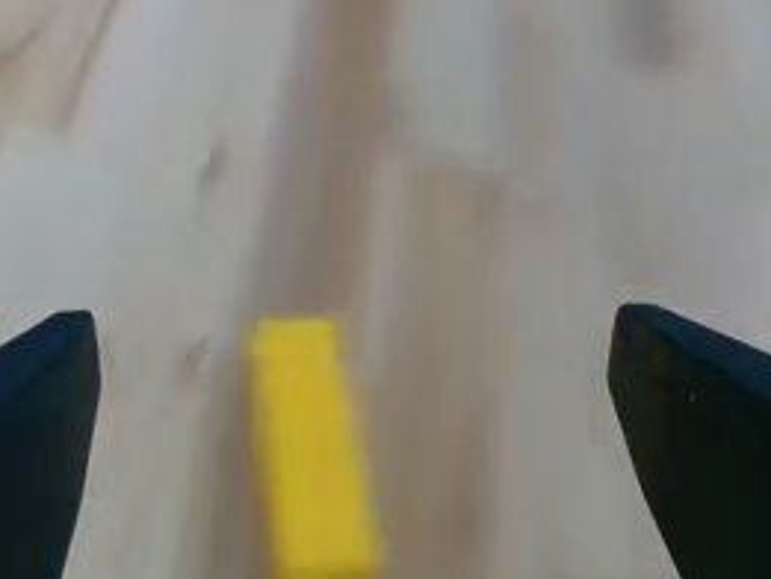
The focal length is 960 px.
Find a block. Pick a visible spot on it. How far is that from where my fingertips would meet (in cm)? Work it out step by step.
Where the fingertips would meet: pixel (355, 355), depth ≈ 11.0 cm
Block: pixel (311, 450), depth ≈ 25.8 cm
Forward = object depth - fingertip depth = 25.8 - 11.0 = 14.8 cm
Right of the fingertips ≈ 0.2 cm
Down from the fingertips ≈ 5.2 cm
Straight-line distance = sqrt(forward^2 + right^2 + down^2) = sqrt(14.8^2 + 0.2^2 + 5.2^2) = 15.7 cm
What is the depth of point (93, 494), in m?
0.259
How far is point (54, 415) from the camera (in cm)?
9.0
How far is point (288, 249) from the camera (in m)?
0.320
